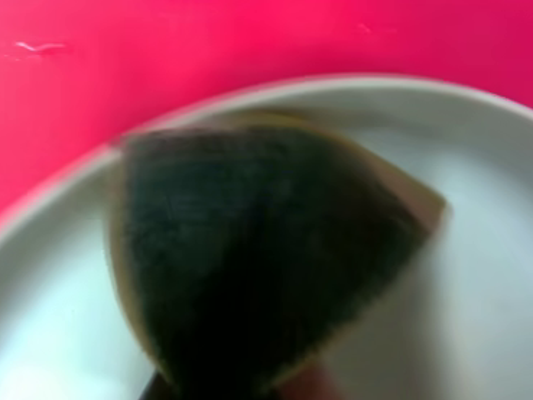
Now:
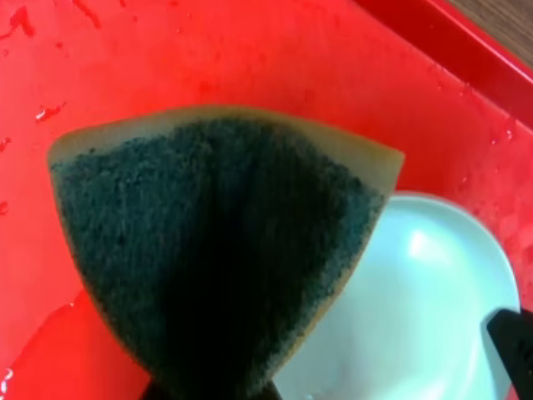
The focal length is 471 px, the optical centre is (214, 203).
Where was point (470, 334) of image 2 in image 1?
out of view
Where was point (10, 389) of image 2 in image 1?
out of view
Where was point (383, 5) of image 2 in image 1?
out of view
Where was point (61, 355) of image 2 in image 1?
out of view
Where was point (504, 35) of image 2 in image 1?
out of view
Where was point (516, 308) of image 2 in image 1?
out of view
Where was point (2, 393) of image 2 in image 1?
out of view
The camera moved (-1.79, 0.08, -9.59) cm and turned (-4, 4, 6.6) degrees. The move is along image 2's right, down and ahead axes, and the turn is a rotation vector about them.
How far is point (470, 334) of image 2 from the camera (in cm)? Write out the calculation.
Match in image 1: out of view, so can't triangulate
Depth by eye: about 24.2 cm
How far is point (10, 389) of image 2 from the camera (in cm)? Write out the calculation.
Match in image 1: out of view, so can't triangulate
Depth by eye: about 18.1 cm
